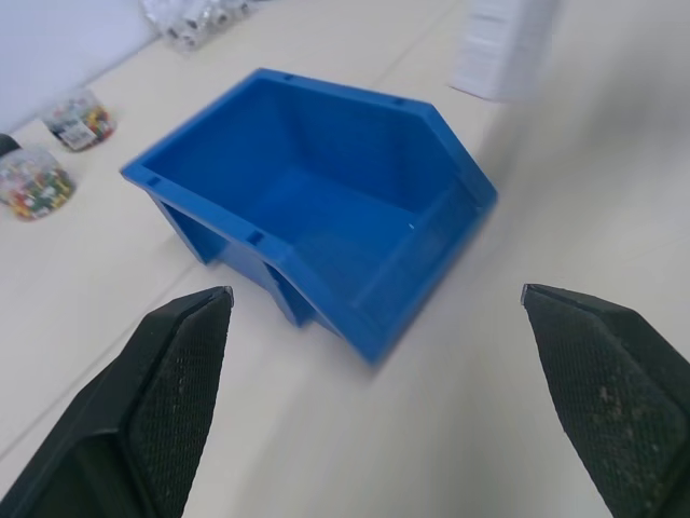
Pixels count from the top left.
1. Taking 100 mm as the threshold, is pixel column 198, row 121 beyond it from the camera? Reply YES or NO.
YES
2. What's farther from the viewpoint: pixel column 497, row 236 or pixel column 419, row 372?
pixel column 497, row 236
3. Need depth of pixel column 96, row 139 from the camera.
457 mm
